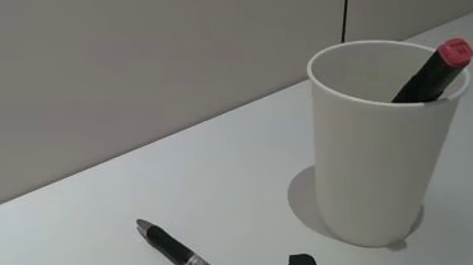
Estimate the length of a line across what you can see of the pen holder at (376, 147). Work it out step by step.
Real span ≈ 12.6 cm
Edge pixels: (328, 227), (400, 42)
Span in the image = √((400 − 328)² + (227 − 42)²) = 199 px
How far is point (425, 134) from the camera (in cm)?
26.3
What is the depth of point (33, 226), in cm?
35.6
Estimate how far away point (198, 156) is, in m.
0.42
